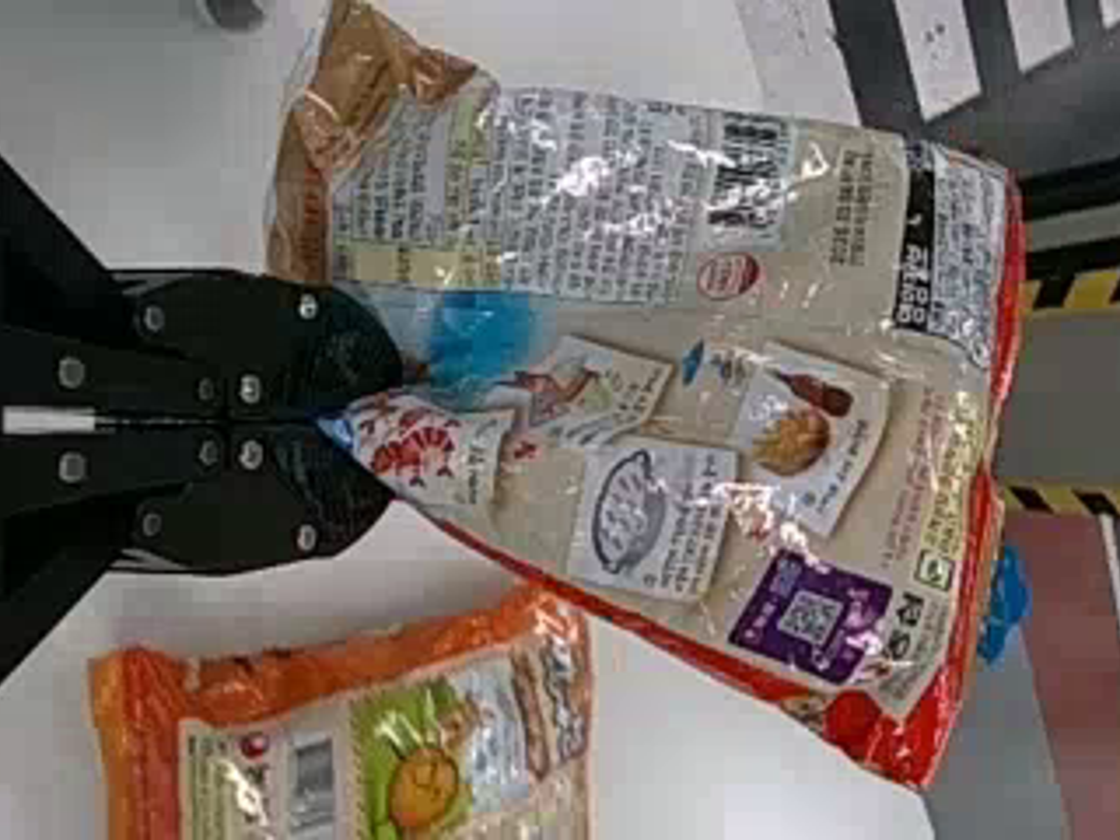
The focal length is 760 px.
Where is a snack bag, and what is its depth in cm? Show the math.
Pixel: (407, 733)
Edge pixels: (96, 714), (589, 714)
Size in pixels = 589 − 96 = 493 px
Physical size ≈ 21.7 cm
Depth = focal length × physical size / size in pixels = 760 × 21.7 / 493 = 33.5 cm
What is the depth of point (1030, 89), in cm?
261.4
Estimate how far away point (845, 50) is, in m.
1.878
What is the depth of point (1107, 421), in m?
1.981
